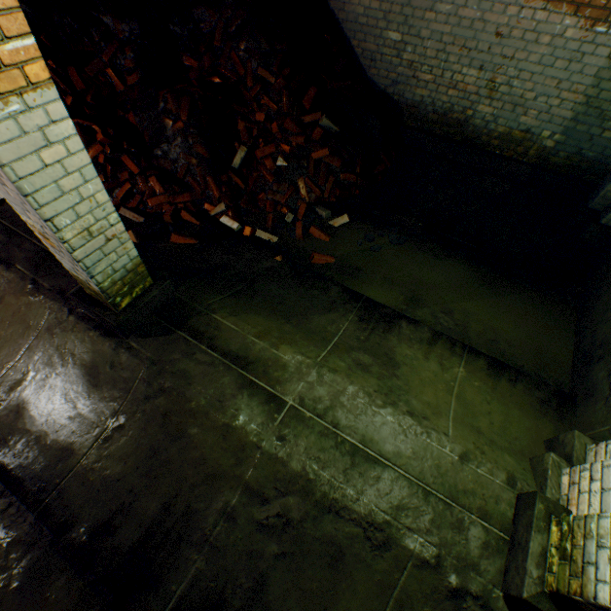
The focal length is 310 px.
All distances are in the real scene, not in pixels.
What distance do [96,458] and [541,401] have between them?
13.5ft

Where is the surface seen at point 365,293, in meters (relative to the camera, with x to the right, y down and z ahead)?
(0.76, -0.15, 3.95)

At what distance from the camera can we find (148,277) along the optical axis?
9.53ft

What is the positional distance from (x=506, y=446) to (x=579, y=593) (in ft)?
3.71

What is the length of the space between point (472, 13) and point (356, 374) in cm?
463

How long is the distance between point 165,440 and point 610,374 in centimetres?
400

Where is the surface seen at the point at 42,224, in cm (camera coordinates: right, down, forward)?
(-171, -53, 203)

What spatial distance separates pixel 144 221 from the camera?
427 centimetres

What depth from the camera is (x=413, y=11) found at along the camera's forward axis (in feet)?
13.5

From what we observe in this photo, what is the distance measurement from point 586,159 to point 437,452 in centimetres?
458

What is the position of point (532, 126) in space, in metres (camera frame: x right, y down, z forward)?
(3.14, -2.47, 4.30)

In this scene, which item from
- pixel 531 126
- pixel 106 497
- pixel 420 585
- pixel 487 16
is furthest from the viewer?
pixel 531 126

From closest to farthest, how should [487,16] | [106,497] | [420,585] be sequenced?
[420,585]
[106,497]
[487,16]

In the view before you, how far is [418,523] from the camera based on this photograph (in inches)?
85.1

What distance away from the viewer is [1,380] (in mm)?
2925

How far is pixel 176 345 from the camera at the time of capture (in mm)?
2872

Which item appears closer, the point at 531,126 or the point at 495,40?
the point at 495,40

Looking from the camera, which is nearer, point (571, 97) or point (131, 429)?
point (131, 429)

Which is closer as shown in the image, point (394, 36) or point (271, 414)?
point (271, 414)

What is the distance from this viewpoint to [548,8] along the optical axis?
11.5ft

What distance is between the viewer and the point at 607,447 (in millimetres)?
2235

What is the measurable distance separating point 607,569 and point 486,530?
721mm

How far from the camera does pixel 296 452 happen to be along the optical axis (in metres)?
2.39
